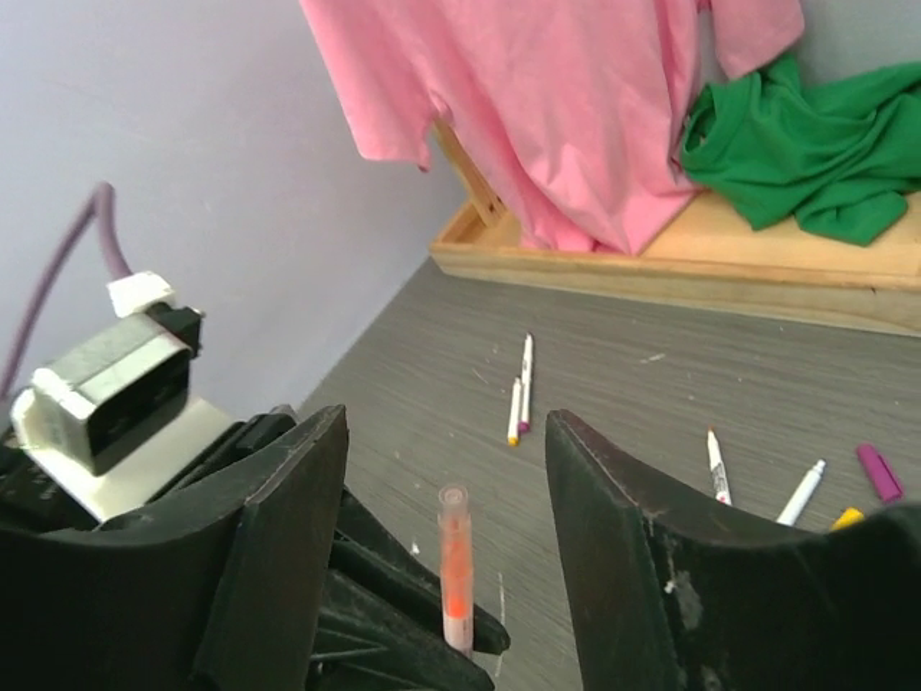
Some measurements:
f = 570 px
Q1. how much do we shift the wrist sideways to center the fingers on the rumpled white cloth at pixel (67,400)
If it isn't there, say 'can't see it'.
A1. can't see it

Q2. What depth does the camera see the orange pen at pixel (455,569) at? If it isn't there, say 'can't see it'.
A2. Depth: 16.8 centimetres.

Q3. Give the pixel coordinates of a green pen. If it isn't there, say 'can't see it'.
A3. can't see it

